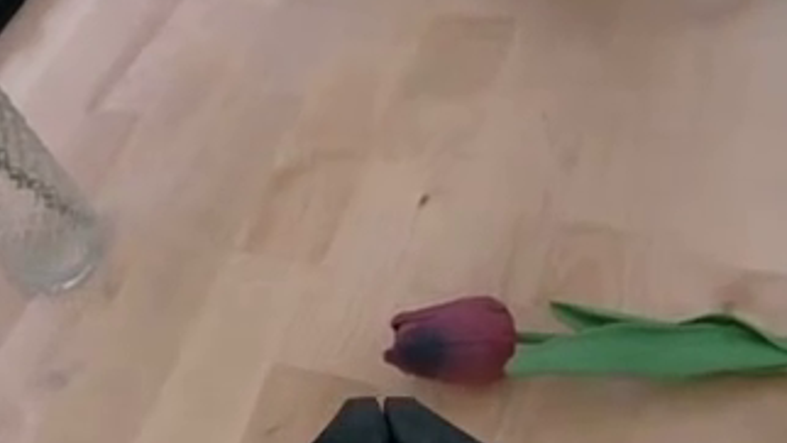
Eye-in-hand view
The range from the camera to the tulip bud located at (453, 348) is 28 cm.
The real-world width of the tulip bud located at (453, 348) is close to 3 cm.
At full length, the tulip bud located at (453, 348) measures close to 4 cm.
